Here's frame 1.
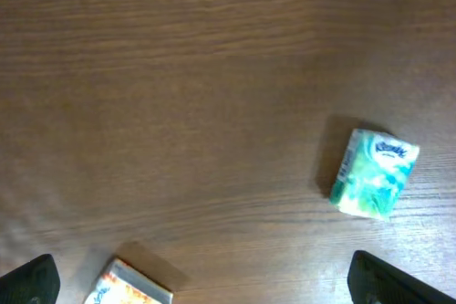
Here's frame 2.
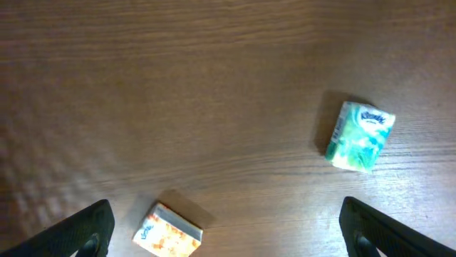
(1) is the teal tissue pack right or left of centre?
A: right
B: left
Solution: A
